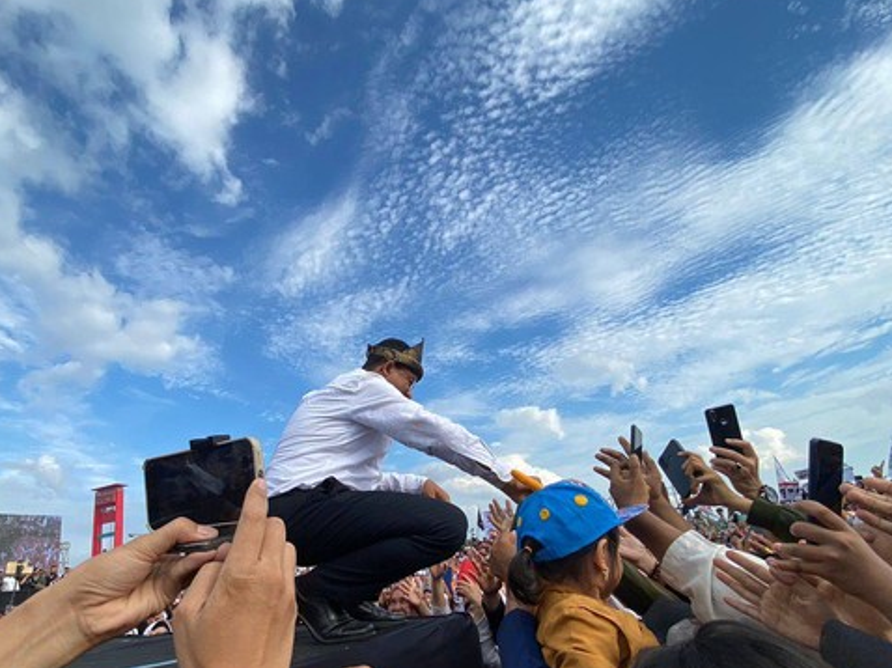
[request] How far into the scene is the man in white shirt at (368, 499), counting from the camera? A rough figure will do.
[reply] about 2.1m
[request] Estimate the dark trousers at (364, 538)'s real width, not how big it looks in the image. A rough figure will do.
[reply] about 0.3m
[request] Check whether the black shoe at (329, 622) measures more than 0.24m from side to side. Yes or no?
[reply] no
